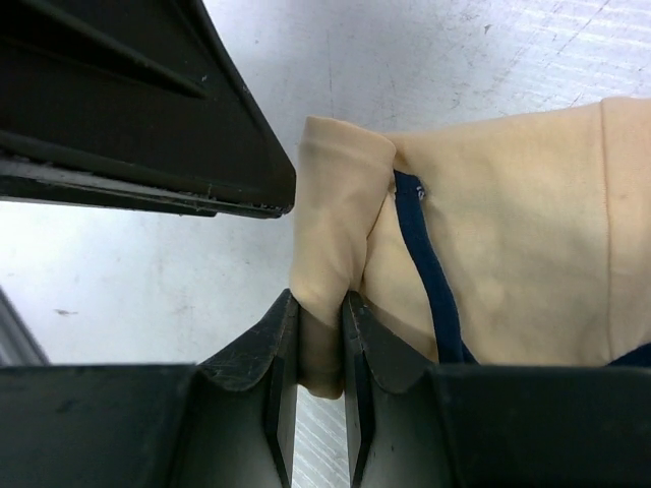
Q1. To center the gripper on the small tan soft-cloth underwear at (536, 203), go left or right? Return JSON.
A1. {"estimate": "right"}

